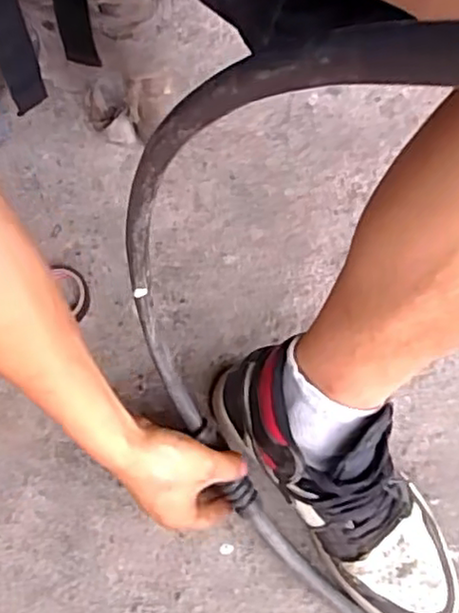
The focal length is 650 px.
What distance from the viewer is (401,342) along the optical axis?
1.376ft

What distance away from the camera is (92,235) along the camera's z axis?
71.2 cm

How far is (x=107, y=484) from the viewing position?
1.959 feet

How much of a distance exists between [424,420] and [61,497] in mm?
346

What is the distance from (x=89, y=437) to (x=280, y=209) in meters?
0.375

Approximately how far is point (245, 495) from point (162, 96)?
40.5 cm

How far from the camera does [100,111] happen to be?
27.70 inches

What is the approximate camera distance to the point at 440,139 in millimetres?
358

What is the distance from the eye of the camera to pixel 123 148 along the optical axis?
704 mm

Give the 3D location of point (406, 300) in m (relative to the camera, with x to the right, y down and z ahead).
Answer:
(0.097, -0.003, 0.382)

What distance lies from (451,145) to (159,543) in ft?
1.359

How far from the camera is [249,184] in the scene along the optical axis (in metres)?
0.731

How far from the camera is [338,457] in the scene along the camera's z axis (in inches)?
19.54

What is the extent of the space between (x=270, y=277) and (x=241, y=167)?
0.458ft

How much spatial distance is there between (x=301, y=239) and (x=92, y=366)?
1.115 feet

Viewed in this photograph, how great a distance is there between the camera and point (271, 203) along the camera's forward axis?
28.14 inches

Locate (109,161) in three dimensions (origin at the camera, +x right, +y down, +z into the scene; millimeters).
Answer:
(-134, -157, 709)

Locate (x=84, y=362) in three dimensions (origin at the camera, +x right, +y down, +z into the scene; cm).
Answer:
(-9.5, 3.7, 41.5)
